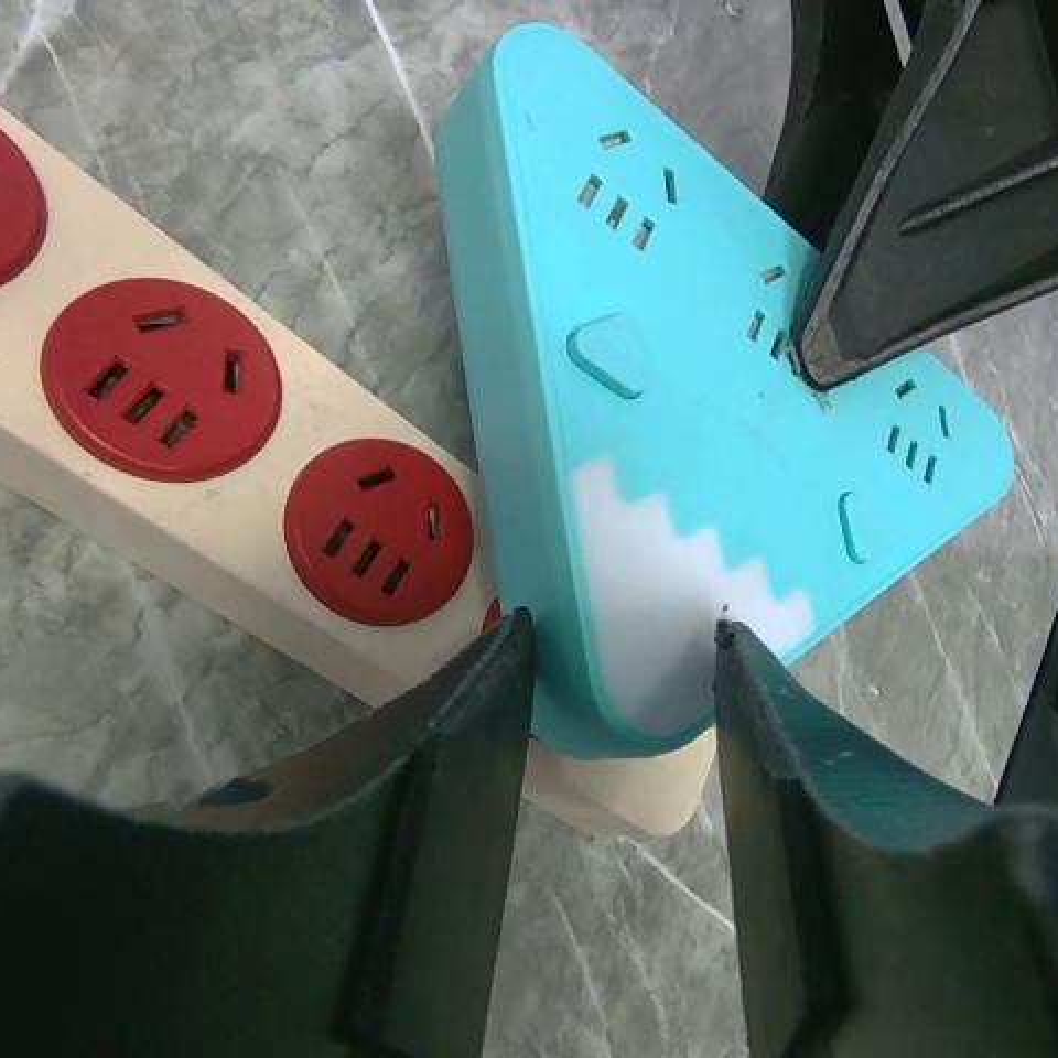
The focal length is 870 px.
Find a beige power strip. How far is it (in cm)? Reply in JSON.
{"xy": [208, 534], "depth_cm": 14.4}
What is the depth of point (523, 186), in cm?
15.1
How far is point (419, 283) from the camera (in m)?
0.217
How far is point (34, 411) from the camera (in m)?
0.134
